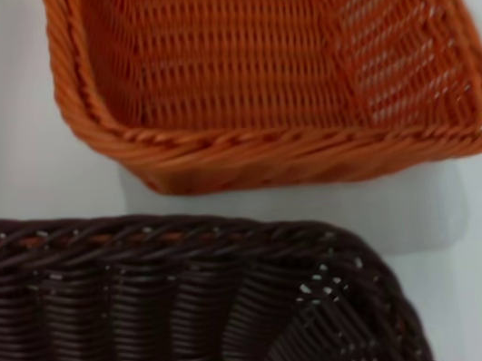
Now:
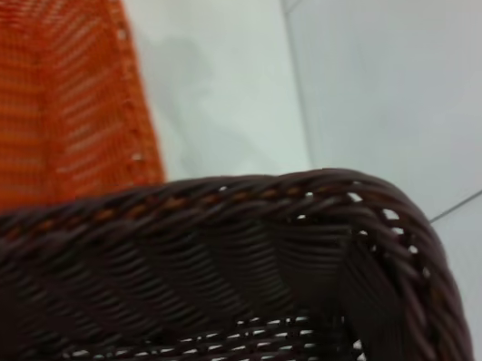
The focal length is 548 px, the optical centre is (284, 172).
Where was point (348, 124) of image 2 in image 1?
out of view
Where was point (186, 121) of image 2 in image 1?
out of view
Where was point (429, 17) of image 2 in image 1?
out of view
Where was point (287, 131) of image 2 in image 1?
out of view
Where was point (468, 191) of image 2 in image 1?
out of view
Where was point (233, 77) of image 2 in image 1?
out of view
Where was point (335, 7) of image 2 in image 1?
out of view
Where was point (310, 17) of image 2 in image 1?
out of view
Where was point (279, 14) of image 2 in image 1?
out of view
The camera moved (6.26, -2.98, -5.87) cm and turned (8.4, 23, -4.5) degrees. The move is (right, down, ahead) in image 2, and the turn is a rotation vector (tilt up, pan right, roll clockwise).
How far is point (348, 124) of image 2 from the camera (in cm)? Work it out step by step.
Same point in image 1: out of view, so can't triangulate
Depth by eye ≈ 60.7 cm
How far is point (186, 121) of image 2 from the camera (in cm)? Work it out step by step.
Same point in image 1: out of view, so can't triangulate
Depth by eye ≈ 53.4 cm
